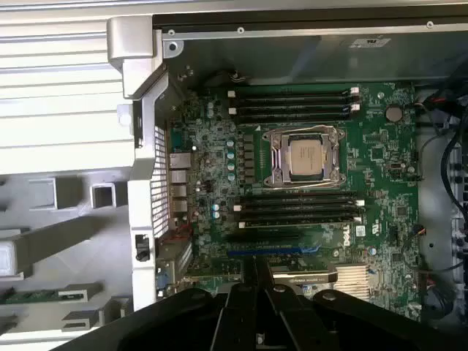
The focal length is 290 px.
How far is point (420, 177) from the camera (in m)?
0.353
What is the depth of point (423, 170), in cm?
35.4
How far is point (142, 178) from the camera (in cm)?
20.8
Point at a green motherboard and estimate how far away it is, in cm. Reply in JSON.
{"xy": [314, 243], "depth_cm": 35.8}
